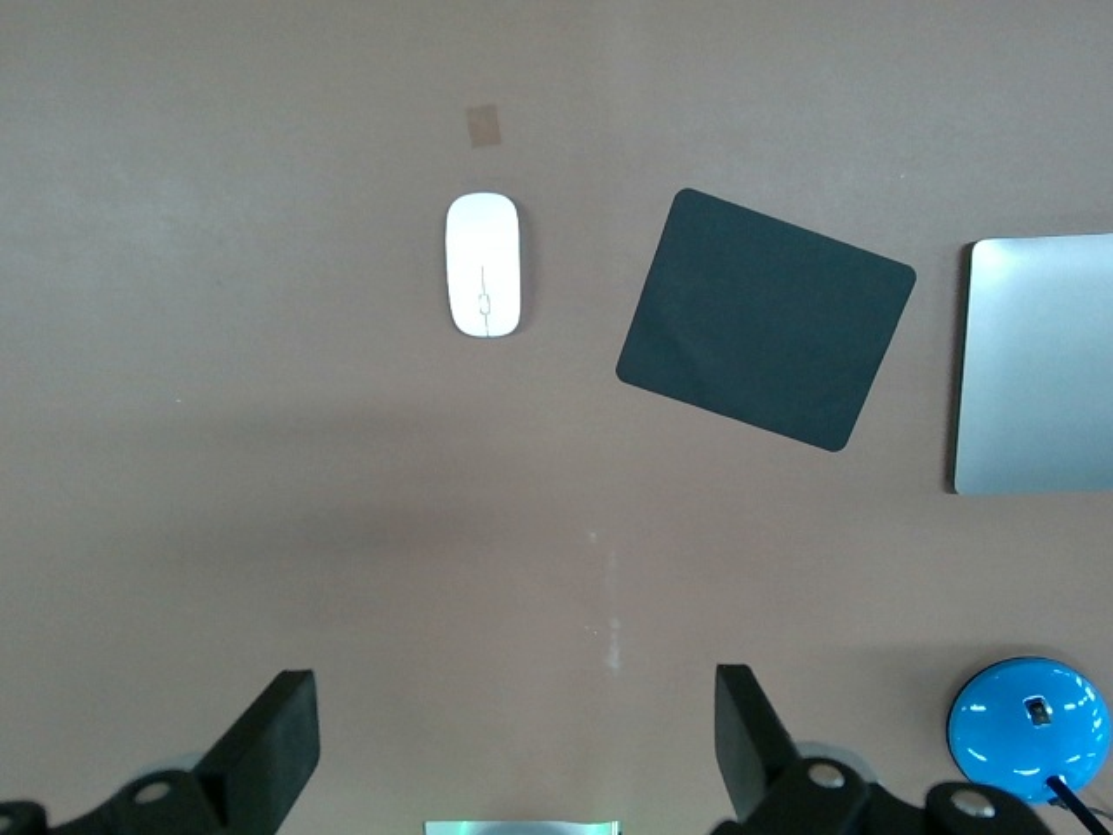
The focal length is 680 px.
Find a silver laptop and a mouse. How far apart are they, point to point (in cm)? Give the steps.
Silver laptop: at (1037, 357), depth ≈ 54.4 cm
Mouse: at (480, 227), depth ≈ 52.7 cm
Offset in the image plane ≈ 46.1 cm
Depth offset = 54.4 − 52.7 = 1.7 cm
Distance = √(offset in the image plane² + depth offset²) = √(46.1² + 1.7²) = 46.1 cm
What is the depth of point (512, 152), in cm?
53.1
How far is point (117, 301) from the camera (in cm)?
56.3
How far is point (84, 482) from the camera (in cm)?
59.8
